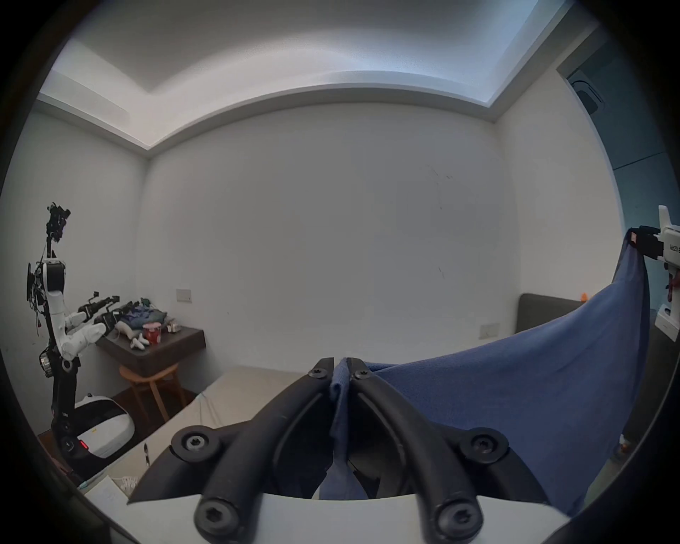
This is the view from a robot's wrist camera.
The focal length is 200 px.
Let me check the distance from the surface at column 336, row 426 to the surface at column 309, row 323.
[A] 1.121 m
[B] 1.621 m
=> [A] 1.121 m
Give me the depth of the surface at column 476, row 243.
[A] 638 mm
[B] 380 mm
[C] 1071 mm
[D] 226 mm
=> [C] 1071 mm
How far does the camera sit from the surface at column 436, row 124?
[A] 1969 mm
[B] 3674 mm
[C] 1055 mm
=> [C] 1055 mm
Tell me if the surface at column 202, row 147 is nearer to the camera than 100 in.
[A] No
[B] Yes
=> [B] Yes
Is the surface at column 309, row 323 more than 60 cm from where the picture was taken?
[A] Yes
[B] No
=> [A] Yes
